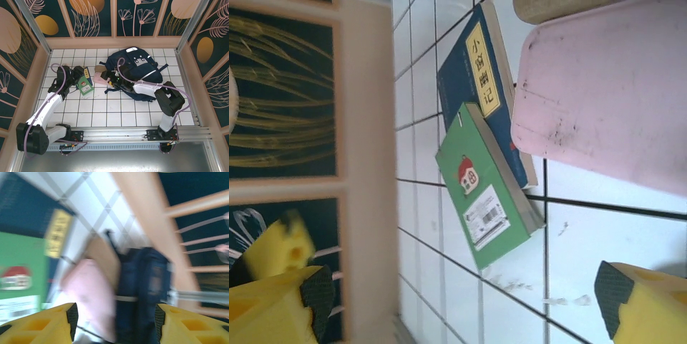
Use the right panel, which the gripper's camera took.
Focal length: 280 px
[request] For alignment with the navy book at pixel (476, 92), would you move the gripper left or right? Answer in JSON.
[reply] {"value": "right"}
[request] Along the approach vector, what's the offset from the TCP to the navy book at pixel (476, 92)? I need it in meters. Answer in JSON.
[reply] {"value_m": 0.232}
